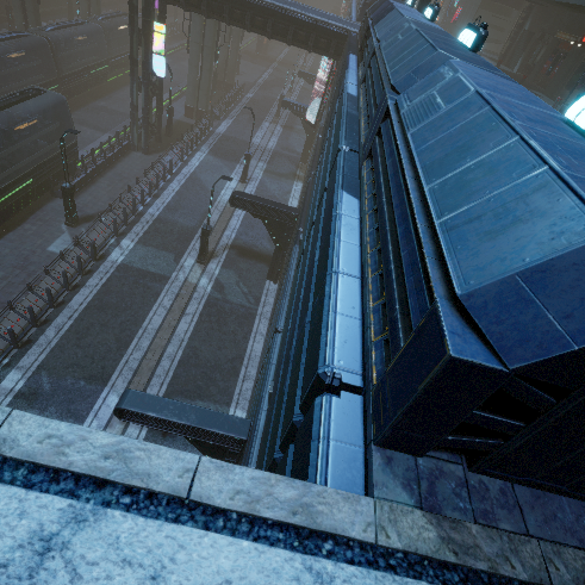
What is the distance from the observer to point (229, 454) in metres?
10.9

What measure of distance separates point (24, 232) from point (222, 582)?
2333 cm

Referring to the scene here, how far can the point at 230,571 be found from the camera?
223cm

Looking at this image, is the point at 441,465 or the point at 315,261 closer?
the point at 441,465

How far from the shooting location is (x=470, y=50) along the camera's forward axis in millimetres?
8036

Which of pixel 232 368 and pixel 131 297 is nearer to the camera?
pixel 232 368

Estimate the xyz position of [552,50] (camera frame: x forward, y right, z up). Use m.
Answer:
(23.93, 16.59, 15.48)

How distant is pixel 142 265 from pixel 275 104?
112 ft

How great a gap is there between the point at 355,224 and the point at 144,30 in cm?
2605

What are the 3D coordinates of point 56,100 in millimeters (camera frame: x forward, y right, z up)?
(22604, -14136, 11537)

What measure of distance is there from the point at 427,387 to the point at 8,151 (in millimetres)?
23932

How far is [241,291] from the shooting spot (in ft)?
70.2

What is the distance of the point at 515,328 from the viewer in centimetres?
229

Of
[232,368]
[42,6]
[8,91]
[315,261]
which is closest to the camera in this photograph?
[315,261]

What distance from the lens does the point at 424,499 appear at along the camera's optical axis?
282cm

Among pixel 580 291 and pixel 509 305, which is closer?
pixel 580 291

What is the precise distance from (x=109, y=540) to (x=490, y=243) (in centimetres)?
302

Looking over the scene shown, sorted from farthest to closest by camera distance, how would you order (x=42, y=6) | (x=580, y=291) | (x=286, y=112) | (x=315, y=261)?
(x=42, y=6) → (x=286, y=112) → (x=315, y=261) → (x=580, y=291)

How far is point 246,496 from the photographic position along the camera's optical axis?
8.21 feet

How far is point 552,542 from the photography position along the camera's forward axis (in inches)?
112

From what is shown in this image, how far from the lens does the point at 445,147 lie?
159 inches

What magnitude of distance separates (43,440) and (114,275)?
19049 millimetres

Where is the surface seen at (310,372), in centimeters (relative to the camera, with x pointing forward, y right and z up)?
(410, 19, -85)
